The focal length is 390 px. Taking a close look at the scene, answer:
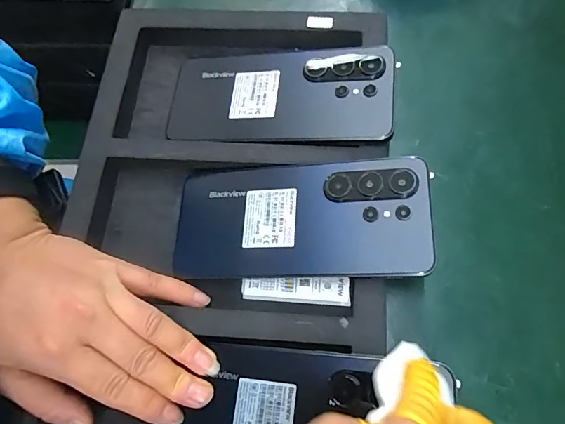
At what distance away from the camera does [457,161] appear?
29.0cm

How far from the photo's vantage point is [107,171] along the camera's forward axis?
28.9 cm

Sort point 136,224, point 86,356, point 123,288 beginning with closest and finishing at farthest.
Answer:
point 86,356 < point 123,288 < point 136,224

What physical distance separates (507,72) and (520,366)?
0.227 m

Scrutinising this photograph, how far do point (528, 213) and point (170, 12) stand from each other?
321 millimetres

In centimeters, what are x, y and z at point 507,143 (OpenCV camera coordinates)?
(17.4, -5.3, 29.4)

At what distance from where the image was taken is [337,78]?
27.9 cm

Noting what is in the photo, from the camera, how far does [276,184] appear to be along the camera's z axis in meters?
0.267

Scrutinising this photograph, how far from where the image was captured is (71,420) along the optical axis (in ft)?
0.754

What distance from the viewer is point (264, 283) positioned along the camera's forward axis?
0.265 metres

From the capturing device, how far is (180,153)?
0.286m

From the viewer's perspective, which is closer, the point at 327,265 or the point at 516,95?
the point at 327,265

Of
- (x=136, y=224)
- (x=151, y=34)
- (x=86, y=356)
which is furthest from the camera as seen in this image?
(x=151, y=34)

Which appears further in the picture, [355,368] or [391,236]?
[391,236]

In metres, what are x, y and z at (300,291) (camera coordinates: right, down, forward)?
(0.012, 0.053, 0.261)

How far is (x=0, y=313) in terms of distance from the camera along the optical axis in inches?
8.36

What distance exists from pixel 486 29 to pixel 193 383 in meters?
0.356

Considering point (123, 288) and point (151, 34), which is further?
point (151, 34)

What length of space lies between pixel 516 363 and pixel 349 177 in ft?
0.513

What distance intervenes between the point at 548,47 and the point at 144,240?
356 mm

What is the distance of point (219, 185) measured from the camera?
0.280 m

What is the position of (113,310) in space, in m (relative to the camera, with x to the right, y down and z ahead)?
(-0.095, 0.055, 0.226)
